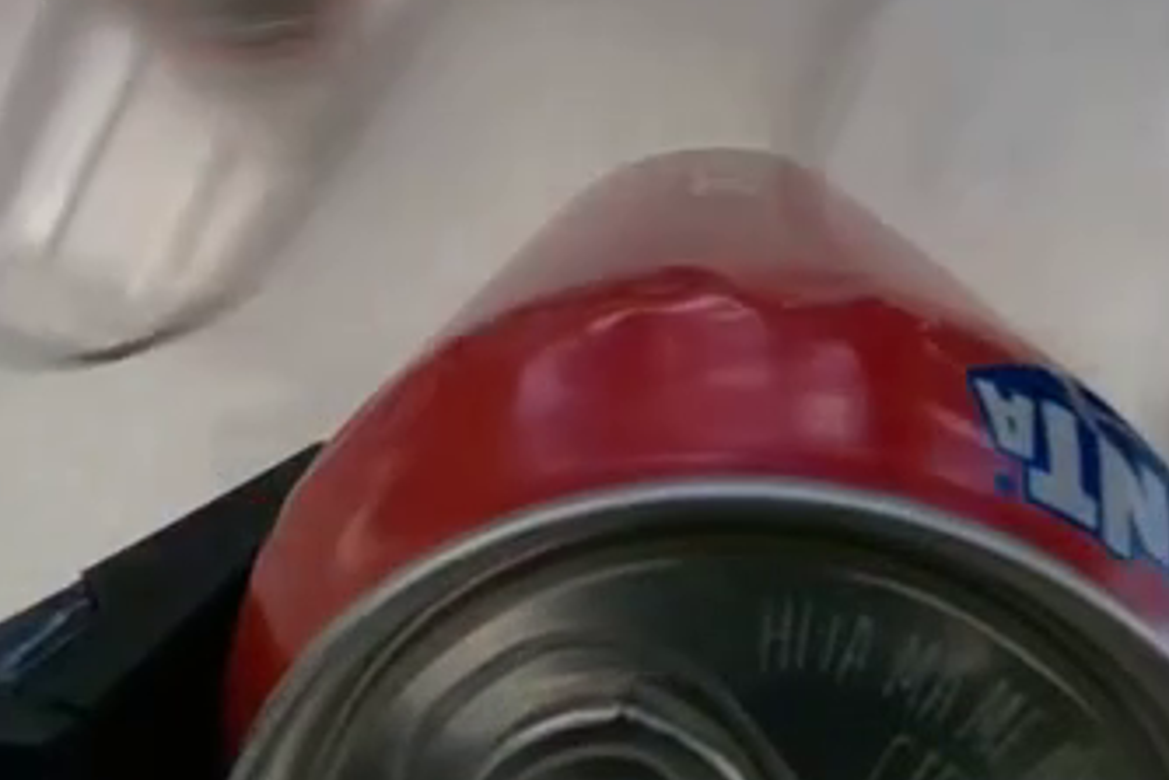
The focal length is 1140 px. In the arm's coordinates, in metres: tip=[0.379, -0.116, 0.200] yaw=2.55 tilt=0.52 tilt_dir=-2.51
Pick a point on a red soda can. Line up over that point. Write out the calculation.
Red soda can: pixel (775, 536)
Going straight down, the gripper lands at: (661, 503)
Offset right in the image ≈ -0.007 m, after correcting for the viewing angle (in raw pixels, the point is right of the landing spot)
Offset up in the image ≈ 0.000 m
Image right, in the arm's axes = (cos(yaw), sin(yaw)) = (cos(2.55), sin(2.55)) = (-0.830, 0.558)
Image up, in the arm's axes = (-sin(yaw), cos(yaw)) = (-0.558, -0.830)
Move = offset right × image right + offset up × image up = -0.007 × (-0.830, 0.558) + 0.000 × (-0.558, -0.830) = (0.006, -0.004) m
New position = tip + move = (0.379, -0.116) + (0.006, -0.004) = (0.385, -0.120) m
Length of the move = √(0.006² + (-0.004)²) = 0.007 m
Lined up already (within 0.02 m)? 0.007 < 0.02, so yes
